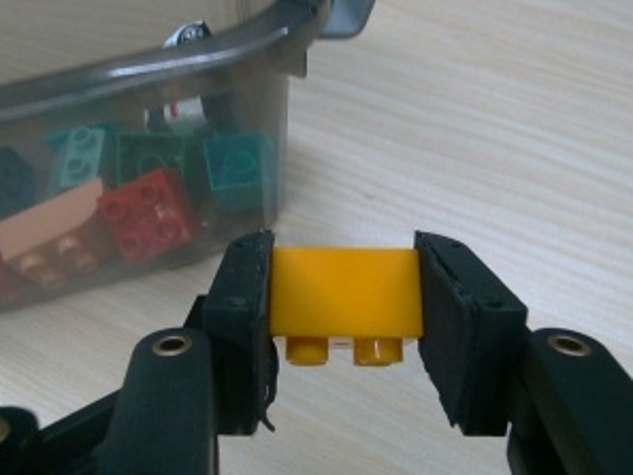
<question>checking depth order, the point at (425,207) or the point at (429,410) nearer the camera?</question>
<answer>The point at (429,410) is closer.</answer>
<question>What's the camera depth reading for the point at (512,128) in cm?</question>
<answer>I'd say 25.7 cm.</answer>
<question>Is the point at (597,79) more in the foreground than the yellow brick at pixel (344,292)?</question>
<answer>nope</answer>
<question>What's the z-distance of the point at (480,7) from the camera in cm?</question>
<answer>Looks like 30.4 cm.</answer>
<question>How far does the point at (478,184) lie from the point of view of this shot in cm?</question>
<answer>That's 24.1 cm.</answer>
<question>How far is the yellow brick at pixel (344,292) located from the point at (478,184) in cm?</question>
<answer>I'd say 17.1 cm.</answer>
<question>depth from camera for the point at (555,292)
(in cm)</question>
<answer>The depth is 21.4 cm.</answer>
